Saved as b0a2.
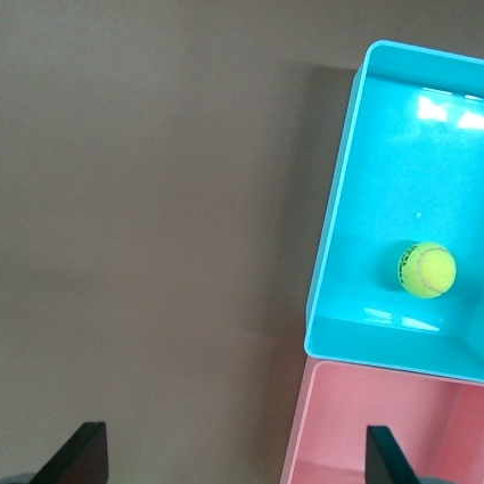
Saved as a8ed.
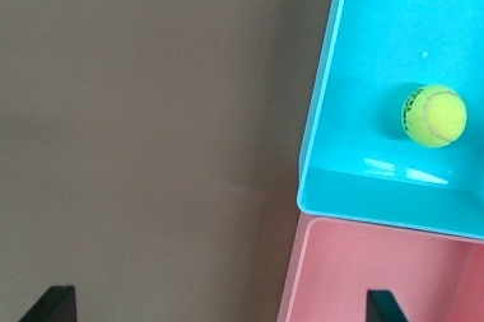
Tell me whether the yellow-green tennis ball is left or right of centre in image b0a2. right
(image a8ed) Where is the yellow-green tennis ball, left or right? right
